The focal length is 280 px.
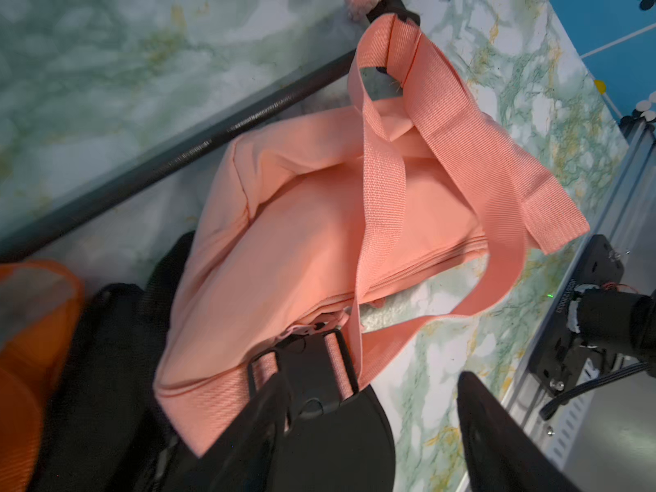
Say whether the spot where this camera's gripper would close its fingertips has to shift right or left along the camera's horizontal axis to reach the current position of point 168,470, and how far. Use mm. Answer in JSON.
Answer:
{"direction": "left", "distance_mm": 49}

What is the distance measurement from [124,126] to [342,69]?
163mm

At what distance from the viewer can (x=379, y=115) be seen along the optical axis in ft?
0.65

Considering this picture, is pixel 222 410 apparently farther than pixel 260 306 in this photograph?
No

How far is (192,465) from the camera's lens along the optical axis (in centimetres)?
7.2

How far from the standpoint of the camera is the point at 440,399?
0.26 metres

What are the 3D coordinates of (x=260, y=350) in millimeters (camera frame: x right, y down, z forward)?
(-38, 57, 173)

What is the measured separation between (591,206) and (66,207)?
530 mm

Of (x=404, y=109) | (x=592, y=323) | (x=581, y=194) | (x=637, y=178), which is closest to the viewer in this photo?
(x=404, y=109)

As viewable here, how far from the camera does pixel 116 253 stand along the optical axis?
0.659 feet

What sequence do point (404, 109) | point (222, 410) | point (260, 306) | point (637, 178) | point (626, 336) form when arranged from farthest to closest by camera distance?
point (637, 178)
point (626, 336)
point (404, 109)
point (260, 306)
point (222, 410)

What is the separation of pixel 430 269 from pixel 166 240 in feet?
0.67

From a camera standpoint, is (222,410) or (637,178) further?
(637,178)

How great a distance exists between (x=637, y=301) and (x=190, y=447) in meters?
0.39

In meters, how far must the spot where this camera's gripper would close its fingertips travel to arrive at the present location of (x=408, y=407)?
0.19

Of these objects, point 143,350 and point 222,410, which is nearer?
point 222,410

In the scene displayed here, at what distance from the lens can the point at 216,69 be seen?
0.704ft

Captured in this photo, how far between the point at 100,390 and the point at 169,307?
5.0cm

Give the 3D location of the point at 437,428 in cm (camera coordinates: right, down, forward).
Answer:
(10.7, 16.4, 26.0)

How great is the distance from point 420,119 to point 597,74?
1.448 ft

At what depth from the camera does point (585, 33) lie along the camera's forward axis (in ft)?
1.14

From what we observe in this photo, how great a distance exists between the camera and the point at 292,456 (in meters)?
0.21

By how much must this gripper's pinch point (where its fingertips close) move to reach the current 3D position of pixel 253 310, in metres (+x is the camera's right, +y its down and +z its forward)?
(-0.055, -0.011, 0.072)

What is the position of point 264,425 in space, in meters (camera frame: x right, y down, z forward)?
(-0.017, 0.048, 0.086)

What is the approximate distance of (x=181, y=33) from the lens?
0.21 meters

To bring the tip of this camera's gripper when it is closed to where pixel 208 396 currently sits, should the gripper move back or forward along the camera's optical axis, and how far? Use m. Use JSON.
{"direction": "forward", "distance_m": 0.054}

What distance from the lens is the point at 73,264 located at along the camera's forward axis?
19.6cm
